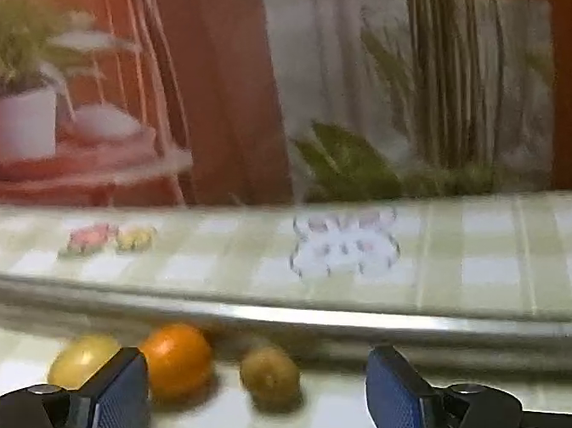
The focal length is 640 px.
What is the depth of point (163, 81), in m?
0.658
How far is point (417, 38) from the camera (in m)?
0.575
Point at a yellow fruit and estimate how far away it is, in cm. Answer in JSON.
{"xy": [269, 374], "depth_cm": 28.6}
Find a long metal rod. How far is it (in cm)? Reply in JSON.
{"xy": [449, 343], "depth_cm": 28.3}
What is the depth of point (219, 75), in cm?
64.1
